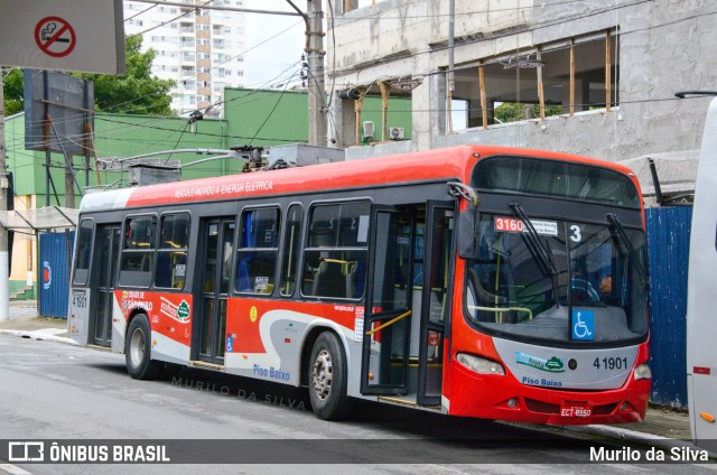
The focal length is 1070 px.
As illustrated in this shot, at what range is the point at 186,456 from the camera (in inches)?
408

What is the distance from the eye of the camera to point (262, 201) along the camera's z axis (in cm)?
1484

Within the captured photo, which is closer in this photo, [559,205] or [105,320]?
[559,205]

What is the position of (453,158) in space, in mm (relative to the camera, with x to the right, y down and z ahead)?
(999, -834, 11336)

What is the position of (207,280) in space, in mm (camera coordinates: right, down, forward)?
(-2264, 648, 16141)

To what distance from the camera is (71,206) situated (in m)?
34.2

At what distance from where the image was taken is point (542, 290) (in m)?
11.0

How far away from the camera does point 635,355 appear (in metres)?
11.5

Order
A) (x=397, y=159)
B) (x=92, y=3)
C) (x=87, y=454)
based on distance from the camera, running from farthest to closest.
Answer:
(x=397, y=159) > (x=87, y=454) > (x=92, y=3)

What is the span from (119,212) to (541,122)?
9.73 m

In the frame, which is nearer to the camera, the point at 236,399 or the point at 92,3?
the point at 92,3

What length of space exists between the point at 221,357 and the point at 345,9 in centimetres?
1711

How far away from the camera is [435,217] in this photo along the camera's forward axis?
37.1 ft

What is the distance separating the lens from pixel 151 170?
20.5m

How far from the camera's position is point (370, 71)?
29.1 m

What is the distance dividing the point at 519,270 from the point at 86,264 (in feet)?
35.5

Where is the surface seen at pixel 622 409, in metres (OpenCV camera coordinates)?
(2.77, 1.81, 11.29)

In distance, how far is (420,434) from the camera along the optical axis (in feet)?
40.9

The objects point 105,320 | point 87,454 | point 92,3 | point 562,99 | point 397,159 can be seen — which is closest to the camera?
point 92,3

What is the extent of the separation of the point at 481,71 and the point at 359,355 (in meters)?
14.5

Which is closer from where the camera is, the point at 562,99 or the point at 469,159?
the point at 469,159

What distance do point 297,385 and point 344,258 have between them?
1889mm

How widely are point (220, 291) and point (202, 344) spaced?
3.08 feet
